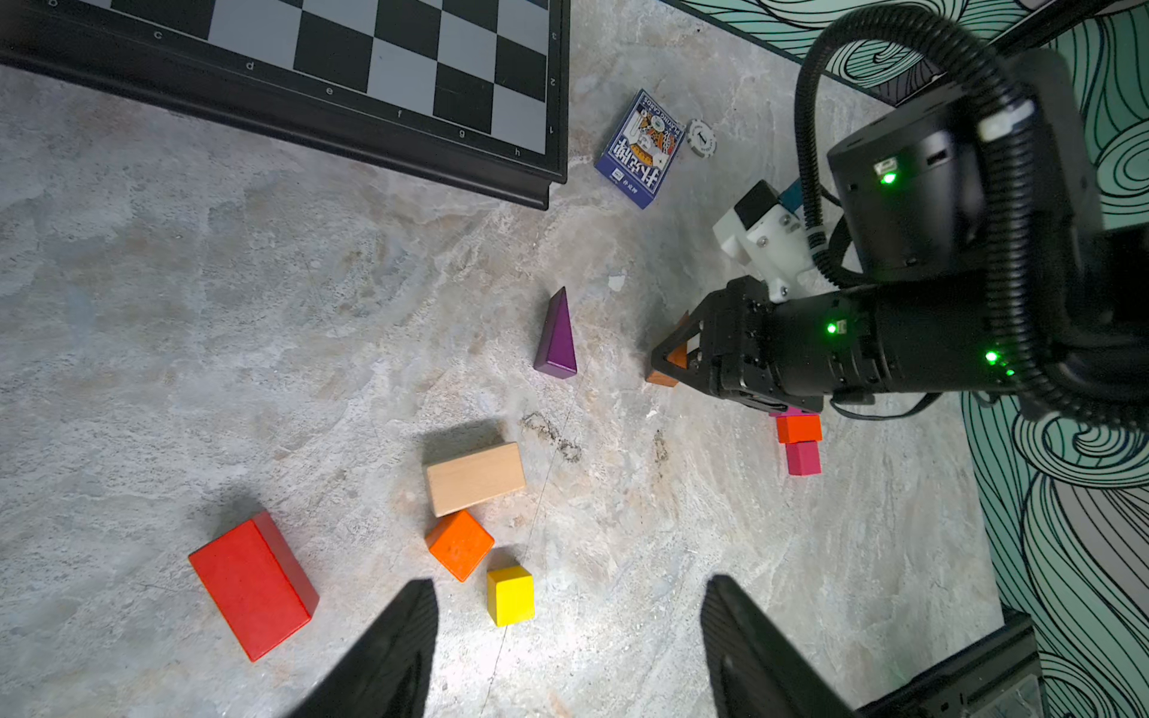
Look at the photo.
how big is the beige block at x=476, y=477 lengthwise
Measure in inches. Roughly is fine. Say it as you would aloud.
Two inches.

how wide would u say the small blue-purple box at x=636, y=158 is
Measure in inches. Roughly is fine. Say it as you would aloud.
Two inches.

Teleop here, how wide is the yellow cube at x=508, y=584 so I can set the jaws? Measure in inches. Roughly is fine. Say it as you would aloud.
One inch.

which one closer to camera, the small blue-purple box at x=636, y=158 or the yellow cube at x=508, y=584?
The yellow cube.

